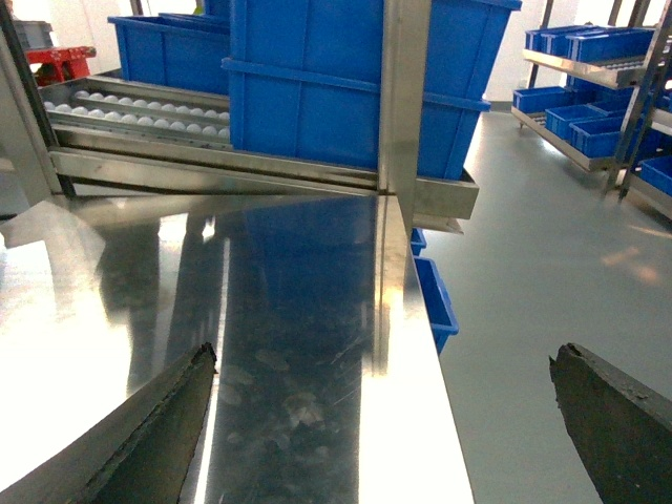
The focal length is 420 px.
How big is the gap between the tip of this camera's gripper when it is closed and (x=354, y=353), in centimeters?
30.6

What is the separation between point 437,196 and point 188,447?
0.766 meters

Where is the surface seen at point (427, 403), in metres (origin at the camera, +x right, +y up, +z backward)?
(0.070, -0.119, -0.347)

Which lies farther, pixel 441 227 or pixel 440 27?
pixel 441 227

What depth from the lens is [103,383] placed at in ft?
1.204

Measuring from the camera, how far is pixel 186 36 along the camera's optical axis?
1106 millimetres

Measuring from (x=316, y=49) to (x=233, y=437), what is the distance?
2.085ft

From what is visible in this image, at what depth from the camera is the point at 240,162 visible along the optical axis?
0.772m

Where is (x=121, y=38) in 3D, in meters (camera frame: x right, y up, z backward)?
(-0.585, 0.588, -1.096)

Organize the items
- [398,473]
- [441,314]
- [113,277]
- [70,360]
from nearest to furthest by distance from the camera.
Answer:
[398,473]
[70,360]
[113,277]
[441,314]

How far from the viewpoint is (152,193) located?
0.770 meters

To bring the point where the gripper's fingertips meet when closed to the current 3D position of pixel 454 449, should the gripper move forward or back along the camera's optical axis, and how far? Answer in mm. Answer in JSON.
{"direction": "forward", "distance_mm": 207}

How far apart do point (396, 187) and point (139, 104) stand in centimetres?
73.3

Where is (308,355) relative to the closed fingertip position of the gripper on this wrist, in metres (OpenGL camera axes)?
(-0.042, -0.067, -0.295)

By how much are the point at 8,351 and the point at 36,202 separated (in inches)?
18.09

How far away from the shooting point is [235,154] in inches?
30.17

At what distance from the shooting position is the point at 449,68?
717 mm

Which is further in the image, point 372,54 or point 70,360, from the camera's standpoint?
point 372,54

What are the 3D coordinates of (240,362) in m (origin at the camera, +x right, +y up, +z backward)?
(-0.095, -0.095, -0.388)

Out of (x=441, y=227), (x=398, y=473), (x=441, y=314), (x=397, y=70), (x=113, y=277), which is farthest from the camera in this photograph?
(x=441, y=314)

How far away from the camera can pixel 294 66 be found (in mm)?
728

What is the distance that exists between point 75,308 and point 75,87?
86.6cm

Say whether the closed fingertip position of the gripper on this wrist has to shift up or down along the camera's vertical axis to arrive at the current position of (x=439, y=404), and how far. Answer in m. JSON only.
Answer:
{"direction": "down", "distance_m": 0.096}

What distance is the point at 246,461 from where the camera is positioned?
30.1 centimetres

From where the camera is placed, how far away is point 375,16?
2.245 ft

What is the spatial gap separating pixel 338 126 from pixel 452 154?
0.726 ft
